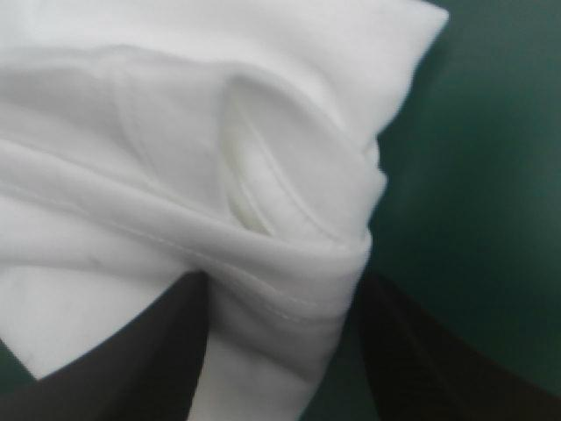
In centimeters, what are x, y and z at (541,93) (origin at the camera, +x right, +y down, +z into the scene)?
(6.0, -2.2, 10.1)

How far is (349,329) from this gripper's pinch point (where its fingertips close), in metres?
0.022

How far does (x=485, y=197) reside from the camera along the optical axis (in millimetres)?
109

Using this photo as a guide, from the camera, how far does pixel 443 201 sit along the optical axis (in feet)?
0.370

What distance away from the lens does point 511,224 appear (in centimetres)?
10.7

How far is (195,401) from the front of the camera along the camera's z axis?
0.142 m

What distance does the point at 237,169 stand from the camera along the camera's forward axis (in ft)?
0.375

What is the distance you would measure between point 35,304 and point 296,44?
0.413 ft

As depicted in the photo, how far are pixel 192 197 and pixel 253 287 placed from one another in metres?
0.029

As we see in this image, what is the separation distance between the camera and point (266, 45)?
0.113 meters

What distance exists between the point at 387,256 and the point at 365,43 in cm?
5.7

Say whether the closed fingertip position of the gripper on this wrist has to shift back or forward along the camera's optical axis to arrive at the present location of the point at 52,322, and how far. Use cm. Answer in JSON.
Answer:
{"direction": "forward", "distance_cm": 2.9}

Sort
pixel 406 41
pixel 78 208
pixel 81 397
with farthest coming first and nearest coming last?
pixel 78 208, pixel 406 41, pixel 81 397

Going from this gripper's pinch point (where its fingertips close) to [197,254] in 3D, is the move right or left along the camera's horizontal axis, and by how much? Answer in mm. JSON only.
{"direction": "left", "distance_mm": 24}

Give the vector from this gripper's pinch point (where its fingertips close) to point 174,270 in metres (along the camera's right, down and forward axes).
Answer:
(-0.033, -0.008, 0.007)

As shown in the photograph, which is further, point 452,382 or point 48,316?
point 48,316

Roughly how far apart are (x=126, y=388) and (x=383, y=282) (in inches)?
2.63

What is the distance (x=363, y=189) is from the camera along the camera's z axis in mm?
110

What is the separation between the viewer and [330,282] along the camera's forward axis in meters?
0.112

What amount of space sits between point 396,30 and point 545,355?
8.8 cm

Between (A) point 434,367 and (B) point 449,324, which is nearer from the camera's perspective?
(A) point 434,367

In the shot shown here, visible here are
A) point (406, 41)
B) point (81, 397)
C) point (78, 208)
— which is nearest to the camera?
point (81, 397)

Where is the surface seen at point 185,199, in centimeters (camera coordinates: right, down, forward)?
(-2.6, 0.3, 11.8)

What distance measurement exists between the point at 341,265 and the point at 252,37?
0.064m

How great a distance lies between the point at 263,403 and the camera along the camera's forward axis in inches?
5.32

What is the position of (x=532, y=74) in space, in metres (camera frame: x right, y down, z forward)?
(0.058, -0.027, 0.101)
